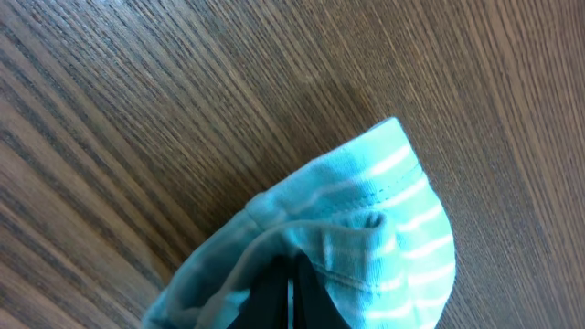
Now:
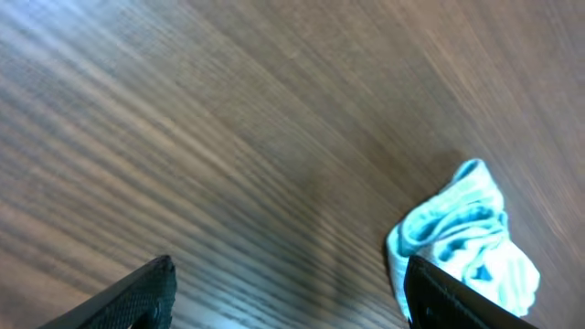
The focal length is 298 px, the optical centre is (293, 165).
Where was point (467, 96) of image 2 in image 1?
[546, 209]
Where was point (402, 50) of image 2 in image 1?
[478, 120]
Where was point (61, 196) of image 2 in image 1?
out of view
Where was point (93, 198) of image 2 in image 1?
out of view
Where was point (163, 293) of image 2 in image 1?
on the gripper
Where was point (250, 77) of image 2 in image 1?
[222, 96]
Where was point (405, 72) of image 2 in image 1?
[473, 154]
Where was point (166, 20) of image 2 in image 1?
out of view
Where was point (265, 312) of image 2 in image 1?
out of view
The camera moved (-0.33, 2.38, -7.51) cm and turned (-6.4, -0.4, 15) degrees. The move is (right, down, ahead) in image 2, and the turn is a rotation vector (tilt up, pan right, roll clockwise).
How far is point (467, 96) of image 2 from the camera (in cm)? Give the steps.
Match in image 1: (546, 209)
Lens distortion: small
Corrected for the turn = (546, 209) rotated by (6.4, 0.4, -15) degrees = (549, 108)
Shift in x = 549 - 467 = 82 px
Pixels from centre = 549 - 293 = 256 px
Depth = (focal length * move right - pixels from centre * move ahead) / shift = (298 * (-0.33) - 256 * (-7.51)) / 82 = (-98.34 - (-1922.56)) / 82 = 1824.22 / 82 = 22.2 cm
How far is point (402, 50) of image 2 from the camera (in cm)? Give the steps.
Match in image 1: (478, 120)
Lens distortion: small
Corrected for the turn = (478, 120) rotated by (6.4, 0.4, -15) degrees = (464, 36)
Shift in x = 464 - 402 = 62 px
Pixels from centre = 464 - 293 = 171 px
Depth = (focal length * move right - pixels from centre * move ahead) / shift = (298 * (-0.33) - 171 * (-7.51)) / 62 = (-98.34 - (-1284.21)) / 62 = 1185.87 / 62 = 19.1 cm
